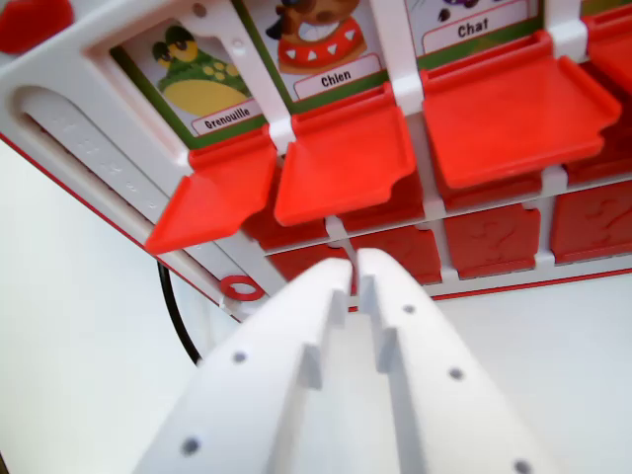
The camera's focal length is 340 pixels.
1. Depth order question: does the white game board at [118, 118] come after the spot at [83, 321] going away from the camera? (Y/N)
N
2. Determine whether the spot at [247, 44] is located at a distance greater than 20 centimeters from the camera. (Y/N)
N
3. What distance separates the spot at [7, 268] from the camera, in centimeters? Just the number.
23.3
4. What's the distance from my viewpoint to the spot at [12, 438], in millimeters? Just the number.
231
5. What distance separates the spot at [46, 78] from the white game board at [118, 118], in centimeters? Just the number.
1.6
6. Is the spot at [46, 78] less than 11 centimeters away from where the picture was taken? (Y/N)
Y
